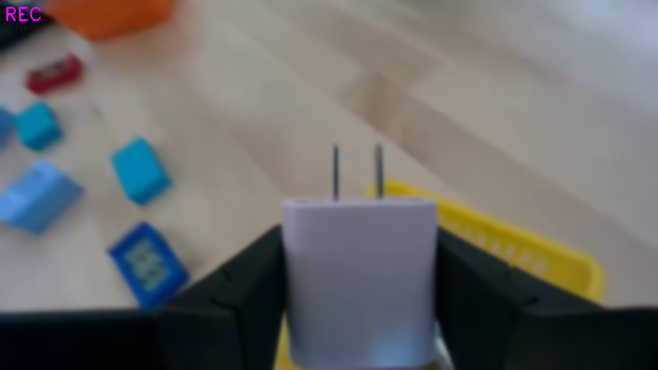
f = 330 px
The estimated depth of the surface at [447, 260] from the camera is 0.08 m.
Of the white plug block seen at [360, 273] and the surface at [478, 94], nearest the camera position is the white plug block seen at [360, 273].
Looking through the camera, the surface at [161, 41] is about 0.43 m away.
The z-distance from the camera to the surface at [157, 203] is 0.29 m.
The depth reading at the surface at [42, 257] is 0.28 m.
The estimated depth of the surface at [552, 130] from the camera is 0.24 m.
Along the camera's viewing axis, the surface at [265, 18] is 0.40 m out.
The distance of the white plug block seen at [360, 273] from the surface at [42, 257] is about 0.33 m.
